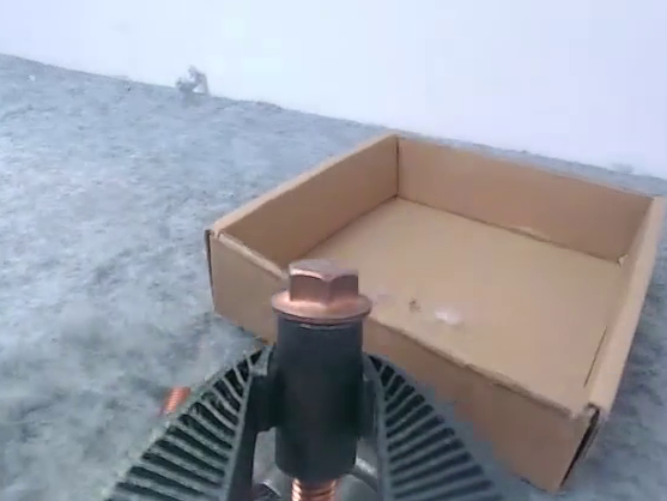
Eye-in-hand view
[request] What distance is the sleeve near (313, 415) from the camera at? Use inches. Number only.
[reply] 4.6
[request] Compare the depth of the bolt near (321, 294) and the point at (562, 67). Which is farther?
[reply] point at (562, 67)
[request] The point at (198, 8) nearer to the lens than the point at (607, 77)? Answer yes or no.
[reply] no
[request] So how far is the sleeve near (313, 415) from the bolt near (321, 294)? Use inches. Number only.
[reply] 1.0
